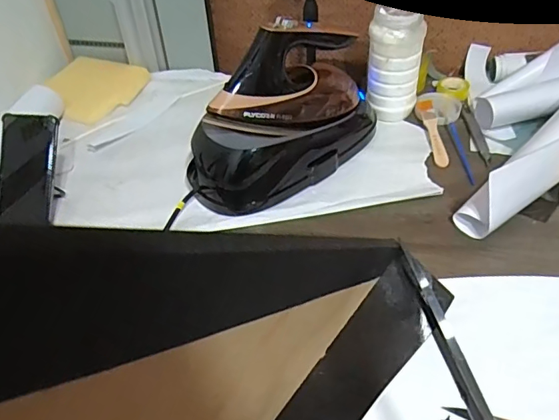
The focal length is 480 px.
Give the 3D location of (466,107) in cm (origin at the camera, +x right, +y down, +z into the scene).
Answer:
(30.3, -16.6, 78.0)

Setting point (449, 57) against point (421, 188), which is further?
point (449, 57)

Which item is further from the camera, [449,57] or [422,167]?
[449,57]

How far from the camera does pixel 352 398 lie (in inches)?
10.60

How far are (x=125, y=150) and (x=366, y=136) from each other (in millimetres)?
379

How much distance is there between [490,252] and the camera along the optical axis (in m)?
0.576

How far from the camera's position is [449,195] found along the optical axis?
2.130 feet

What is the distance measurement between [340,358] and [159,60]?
76.7cm

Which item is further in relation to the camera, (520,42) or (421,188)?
(520,42)

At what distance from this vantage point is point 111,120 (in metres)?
0.814

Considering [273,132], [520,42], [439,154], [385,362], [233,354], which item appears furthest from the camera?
[520,42]

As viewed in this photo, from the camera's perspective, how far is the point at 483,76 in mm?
853

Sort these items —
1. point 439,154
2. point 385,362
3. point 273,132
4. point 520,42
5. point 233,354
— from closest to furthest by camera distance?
point 233,354, point 385,362, point 273,132, point 439,154, point 520,42

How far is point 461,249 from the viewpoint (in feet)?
1.921

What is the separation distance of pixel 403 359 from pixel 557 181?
0.462m

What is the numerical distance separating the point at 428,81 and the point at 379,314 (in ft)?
2.205

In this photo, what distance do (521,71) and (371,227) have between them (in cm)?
36.2

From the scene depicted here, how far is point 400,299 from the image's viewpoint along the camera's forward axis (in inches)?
10.46

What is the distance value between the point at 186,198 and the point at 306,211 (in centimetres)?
16.4

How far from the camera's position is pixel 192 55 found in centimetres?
88.0

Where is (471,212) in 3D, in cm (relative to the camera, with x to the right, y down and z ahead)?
(23.5, 0.3, 59.0)

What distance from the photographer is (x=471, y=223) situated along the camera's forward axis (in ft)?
1.938

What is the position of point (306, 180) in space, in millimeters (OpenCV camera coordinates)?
(38, -42, 671)
